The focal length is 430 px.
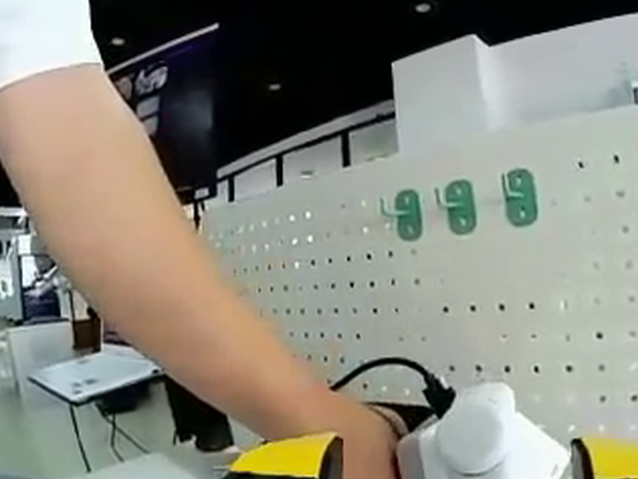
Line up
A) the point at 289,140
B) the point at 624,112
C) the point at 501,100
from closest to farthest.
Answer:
1. the point at 624,112
2. the point at 501,100
3. the point at 289,140

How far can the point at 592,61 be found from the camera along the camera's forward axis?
225.1cm

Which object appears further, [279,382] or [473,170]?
[473,170]

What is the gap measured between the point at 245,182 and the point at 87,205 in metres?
5.503

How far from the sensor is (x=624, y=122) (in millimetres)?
239

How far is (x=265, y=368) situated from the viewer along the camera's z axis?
20.6 cm

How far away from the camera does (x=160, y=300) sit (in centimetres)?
18.5

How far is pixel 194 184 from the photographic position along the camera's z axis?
2.517 ft

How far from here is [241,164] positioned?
5500mm

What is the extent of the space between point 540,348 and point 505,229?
99 mm

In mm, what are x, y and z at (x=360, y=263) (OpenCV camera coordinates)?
(40, 23, 413)

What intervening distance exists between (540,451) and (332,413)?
4.38 inches

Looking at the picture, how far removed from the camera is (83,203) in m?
0.170

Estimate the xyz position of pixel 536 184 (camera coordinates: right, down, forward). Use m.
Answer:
(0.162, -0.042, 0.290)

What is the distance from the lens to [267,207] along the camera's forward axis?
20.23 inches

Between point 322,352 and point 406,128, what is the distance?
2842 millimetres

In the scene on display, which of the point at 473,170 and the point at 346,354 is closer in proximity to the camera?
the point at 473,170

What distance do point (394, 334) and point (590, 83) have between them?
9.089 ft

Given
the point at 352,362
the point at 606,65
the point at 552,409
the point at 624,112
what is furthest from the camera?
the point at 606,65

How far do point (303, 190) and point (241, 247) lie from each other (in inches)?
5.41

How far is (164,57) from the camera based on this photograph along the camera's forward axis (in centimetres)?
82.1

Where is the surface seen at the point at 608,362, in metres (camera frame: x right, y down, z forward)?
(0.206, 0.094, 0.251)

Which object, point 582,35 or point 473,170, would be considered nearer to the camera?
point 473,170
